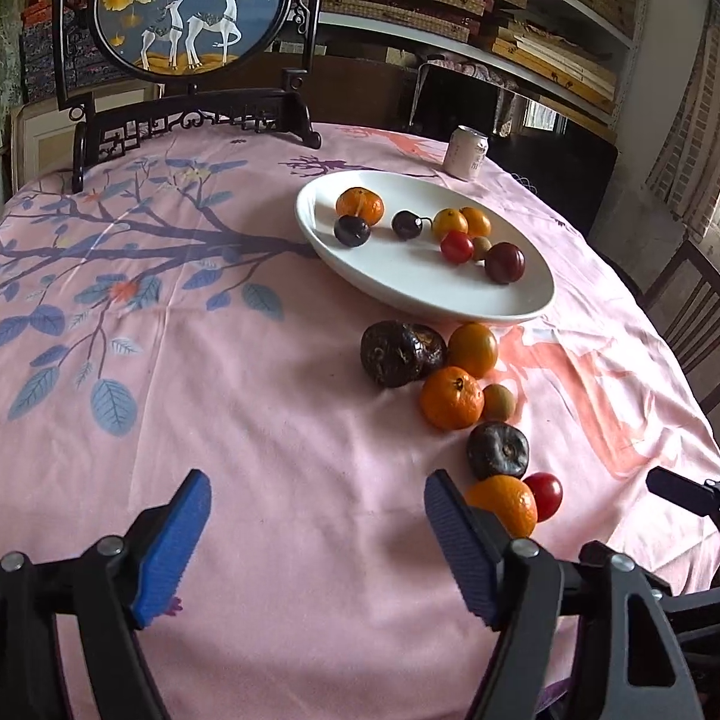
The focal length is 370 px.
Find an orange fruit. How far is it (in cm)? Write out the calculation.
Position in the image: (450, 399)
Edges: (438, 370), (463, 428)
Size in pixels = √((463 - 438)² + (428 - 370)²) = 63 px
Physical size ≈ 3.6 cm
Distance from the camera = focal length × physical size / size in pixels = 370 × 3.6 / 63 = 21.1 cm
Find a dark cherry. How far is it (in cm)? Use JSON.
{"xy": [351, 229], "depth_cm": 29.4}
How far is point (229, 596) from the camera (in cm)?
13.8
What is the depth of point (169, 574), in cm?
7.6
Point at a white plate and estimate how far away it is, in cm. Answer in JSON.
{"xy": [407, 275], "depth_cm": 29.4}
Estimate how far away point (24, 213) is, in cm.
32.3
